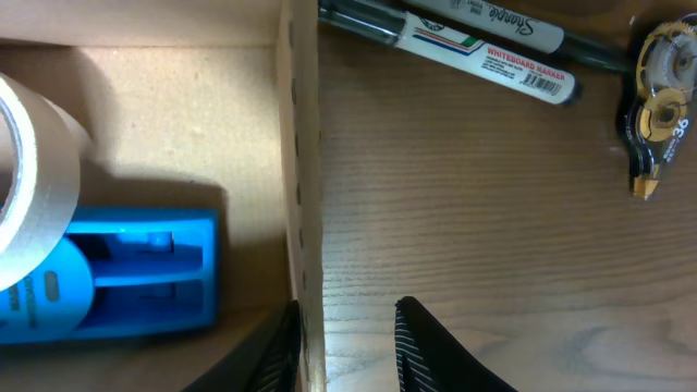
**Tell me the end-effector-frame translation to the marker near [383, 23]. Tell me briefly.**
0.6 in to the right, 3.0 in up and 3.7 in forward to get there.

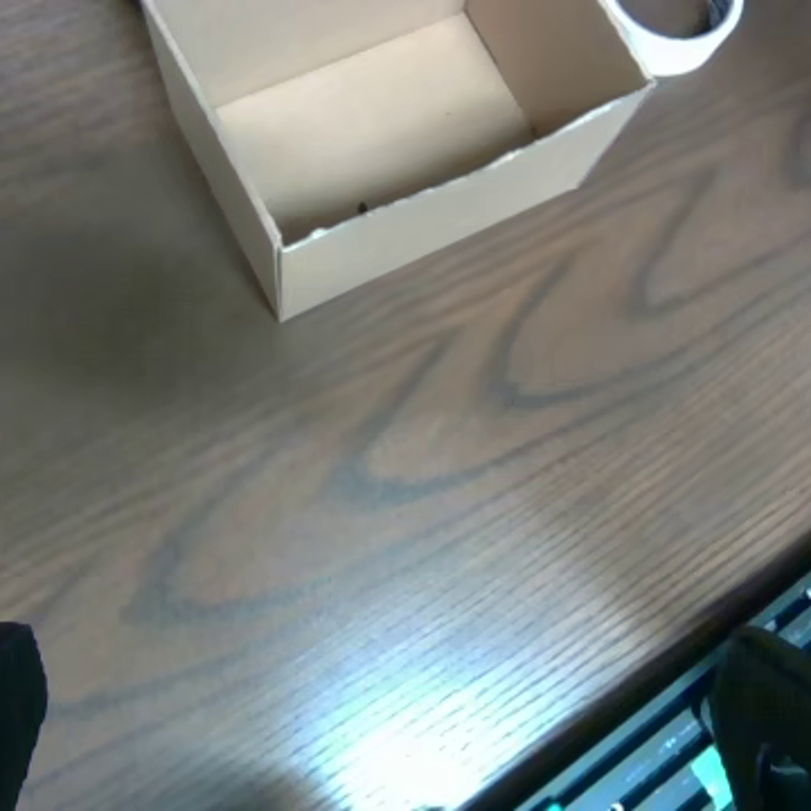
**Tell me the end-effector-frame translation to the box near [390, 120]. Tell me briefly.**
0.3 in to the right, 1.4 in up and 14.9 in forward to get there.

